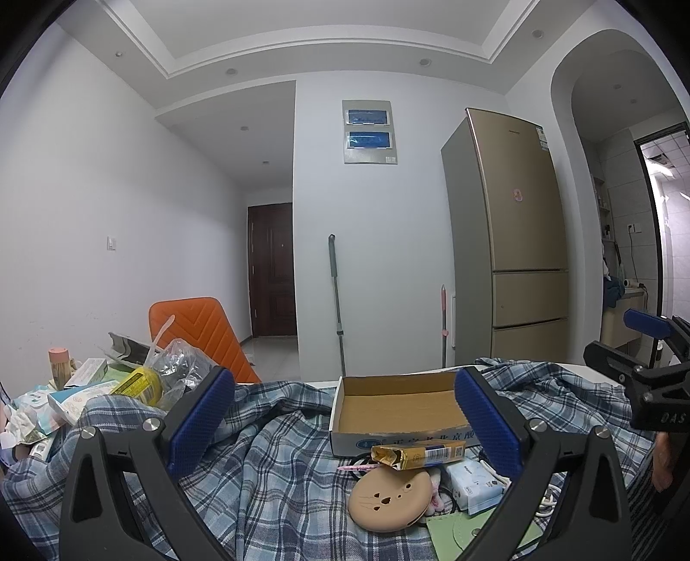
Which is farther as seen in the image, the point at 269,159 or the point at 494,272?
the point at 269,159

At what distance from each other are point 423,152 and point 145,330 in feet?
7.836

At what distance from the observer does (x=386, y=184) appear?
149.7cm

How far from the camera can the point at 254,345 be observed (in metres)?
3.692

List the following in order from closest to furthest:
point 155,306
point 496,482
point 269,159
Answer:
point 496,482 < point 155,306 < point 269,159

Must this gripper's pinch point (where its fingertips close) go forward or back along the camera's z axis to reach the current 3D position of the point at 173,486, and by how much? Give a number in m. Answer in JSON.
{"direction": "back", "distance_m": 0.088}

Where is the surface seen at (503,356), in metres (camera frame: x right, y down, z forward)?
(0.731, 0.301, 1.045)

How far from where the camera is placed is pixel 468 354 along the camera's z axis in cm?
131.8

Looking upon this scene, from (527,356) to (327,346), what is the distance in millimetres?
1103

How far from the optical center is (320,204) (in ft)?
4.925

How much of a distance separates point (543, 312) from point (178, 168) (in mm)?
3066

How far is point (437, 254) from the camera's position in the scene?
59.62 inches

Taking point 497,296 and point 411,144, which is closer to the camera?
point 497,296

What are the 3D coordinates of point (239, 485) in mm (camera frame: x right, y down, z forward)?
(-108, 200, 202)

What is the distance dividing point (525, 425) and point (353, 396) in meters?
0.423

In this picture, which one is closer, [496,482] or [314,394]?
[496,482]

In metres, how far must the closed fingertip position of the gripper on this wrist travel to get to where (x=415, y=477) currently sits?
0.165

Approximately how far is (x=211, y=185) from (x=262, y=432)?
3.275m

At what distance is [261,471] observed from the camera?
0.800 feet

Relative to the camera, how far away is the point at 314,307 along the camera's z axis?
152.0 cm

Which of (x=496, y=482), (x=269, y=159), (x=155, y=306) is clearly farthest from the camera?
(x=269, y=159)

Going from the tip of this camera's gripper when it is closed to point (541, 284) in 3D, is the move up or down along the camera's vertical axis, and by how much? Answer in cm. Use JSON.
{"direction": "up", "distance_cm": 6.9}

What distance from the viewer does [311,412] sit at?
39.6cm

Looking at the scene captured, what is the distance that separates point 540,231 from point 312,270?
1252 mm

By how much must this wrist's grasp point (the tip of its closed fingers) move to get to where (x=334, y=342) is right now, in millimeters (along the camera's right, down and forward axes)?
(-61, 264, 1397)

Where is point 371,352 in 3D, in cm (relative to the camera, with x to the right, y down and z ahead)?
(15.9, 36.3, 153.4)

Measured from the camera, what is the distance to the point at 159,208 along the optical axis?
5.918 feet
